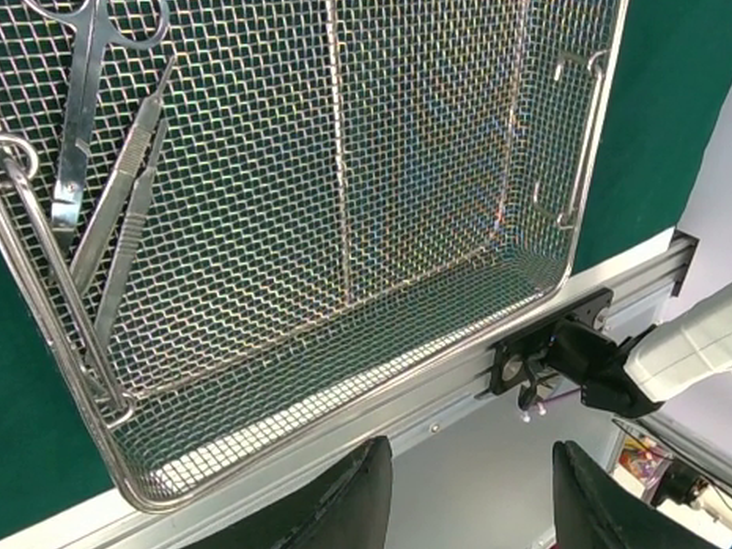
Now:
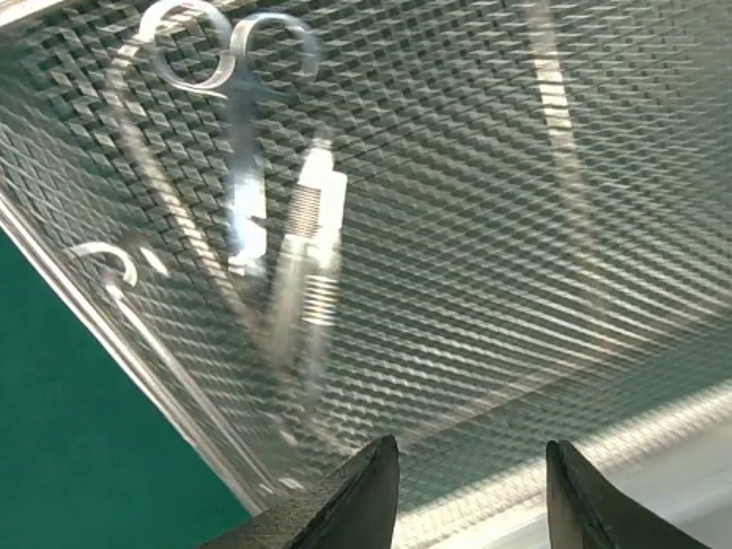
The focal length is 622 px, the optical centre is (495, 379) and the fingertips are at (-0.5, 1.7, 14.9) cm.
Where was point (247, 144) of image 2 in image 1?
[93, 82]
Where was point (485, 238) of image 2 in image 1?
[270, 195]
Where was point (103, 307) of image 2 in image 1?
[2, 193]
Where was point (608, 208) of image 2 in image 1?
[360, 186]
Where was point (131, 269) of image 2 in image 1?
[33, 164]
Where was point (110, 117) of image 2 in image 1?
out of view
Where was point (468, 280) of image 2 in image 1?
[252, 231]
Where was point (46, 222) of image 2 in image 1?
out of view
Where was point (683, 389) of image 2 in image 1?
[393, 343]
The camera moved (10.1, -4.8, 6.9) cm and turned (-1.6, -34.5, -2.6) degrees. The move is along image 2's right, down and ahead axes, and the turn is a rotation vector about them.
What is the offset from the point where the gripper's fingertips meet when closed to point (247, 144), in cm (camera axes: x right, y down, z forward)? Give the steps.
In image 1: (93, 82)
Lens distortion: small
Corrected for the turn = (93, 82) rotated by (1.6, 34.5, 2.6) degrees = (522, 101)
Shift in x = 522 - 247 = 275 px
Pixels from centre = 522 - 495 = 27 px
Depth = (focal length * move right - pixels from centre * move ahead) / shift = (622 * 10.1 - 27 * 6.9) / 275 = (6282.2 - 186.3) / 275 = 6095.9 / 275 = 22.2 cm
Right of the camera: about -8.9 cm
Down from the camera: about -8.5 cm
From the fingertips = (right, down, depth) - fingertips = (-8.9, -8.5, 22.2) - (-0.5, 1.7, 14.9) = (-8.4, -10.2, 7.3) cm
Between the fingers? no
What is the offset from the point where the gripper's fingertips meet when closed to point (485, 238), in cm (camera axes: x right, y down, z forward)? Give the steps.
In image 1: (270, 195)
Lens distortion: small
Corrected for the turn = (270, 195) rotated by (1.6, 34.5, 2.6) degrees = (666, 179)
Shift in x = 666 - 485 = 181 px
Pixels from centre = 666 - 495 = 171 px
Depth = (focal length * move right - pixels from centre * move ahead) / shift = (622 * 10.1 - 171 * 6.9) / 181 = (6282.2 - 1179.9) / 181 = 5102.3 / 181 = 28.2 cm
Right of the camera = (x - centre x) * depth / focal length = (485 - 495) * 28.2 / 622 = -0.5 cm
Down from the camera = (y - centre y) * depth / focal length = (238 - 379) * 28.2 / 622 = -6.4 cm
From the fingertips = (right, down, depth) - fingertips = (-0.5, -6.4, 28.2) - (-0.5, 1.7, 14.9) = (0.0, -8.1, 13.3) cm
Between the fingers? no
